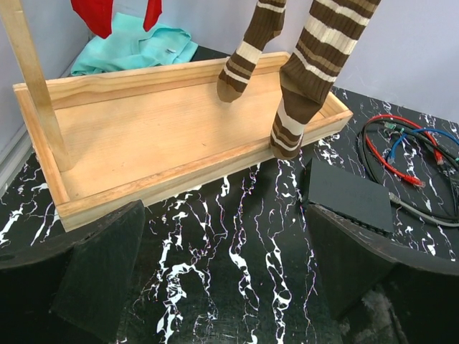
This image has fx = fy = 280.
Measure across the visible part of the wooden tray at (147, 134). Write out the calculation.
Physical size ≈ 37.3 cm
Opposite edges: (22, 111), (265, 159)
Apparent size = √((265 − 22)² + (159 − 111)²) = 248 px
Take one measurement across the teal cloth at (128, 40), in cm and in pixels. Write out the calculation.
Physical size ≈ 22.6 cm
Opposite edges: (86, 46), (189, 33)
Apparent size = √((189 − 86)² + (46 − 33)²) = 104 px
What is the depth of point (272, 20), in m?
0.44
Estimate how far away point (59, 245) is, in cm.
8.5
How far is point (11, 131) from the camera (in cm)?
42.5
